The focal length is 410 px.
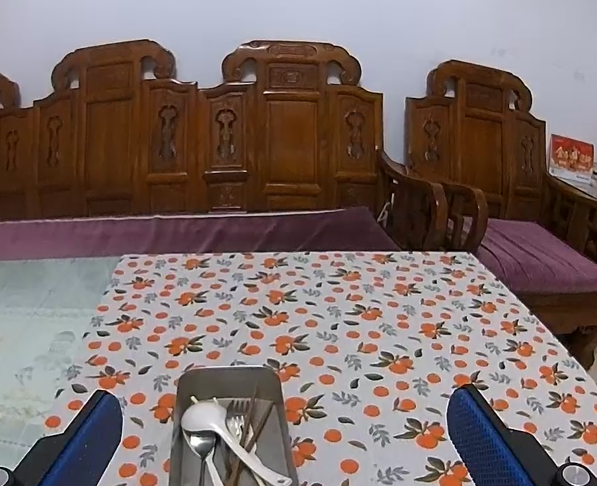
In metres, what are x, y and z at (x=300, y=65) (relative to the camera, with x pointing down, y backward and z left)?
(-0.676, -1.449, -0.011)

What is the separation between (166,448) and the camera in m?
0.407

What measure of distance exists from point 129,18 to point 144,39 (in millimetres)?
117

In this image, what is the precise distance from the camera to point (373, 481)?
383mm

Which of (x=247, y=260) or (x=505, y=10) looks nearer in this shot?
(x=247, y=260)

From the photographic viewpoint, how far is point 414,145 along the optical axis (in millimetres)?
1561

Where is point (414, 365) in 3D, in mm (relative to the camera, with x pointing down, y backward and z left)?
(180, -573, -175)

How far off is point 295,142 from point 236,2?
61.4 centimetres

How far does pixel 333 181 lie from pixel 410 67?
1.919 ft

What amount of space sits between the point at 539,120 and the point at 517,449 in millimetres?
1926

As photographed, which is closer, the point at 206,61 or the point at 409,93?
the point at 206,61

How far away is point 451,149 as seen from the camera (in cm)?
157.1

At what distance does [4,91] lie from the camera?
131.9cm

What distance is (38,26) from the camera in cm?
127.2

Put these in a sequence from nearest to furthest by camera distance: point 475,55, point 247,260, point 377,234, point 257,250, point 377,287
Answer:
point 377,287
point 247,260
point 257,250
point 377,234
point 475,55

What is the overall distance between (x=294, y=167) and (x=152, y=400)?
1160mm

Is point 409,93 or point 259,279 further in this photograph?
point 409,93

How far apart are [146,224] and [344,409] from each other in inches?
42.59

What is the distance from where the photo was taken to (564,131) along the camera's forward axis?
1.600m

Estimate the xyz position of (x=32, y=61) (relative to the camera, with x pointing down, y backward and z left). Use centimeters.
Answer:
(-79.1, -132.1, 110.0)

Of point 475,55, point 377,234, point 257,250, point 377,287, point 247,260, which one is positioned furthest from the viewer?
point 475,55

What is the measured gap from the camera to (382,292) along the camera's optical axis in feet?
2.524

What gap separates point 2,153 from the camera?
1.361 metres
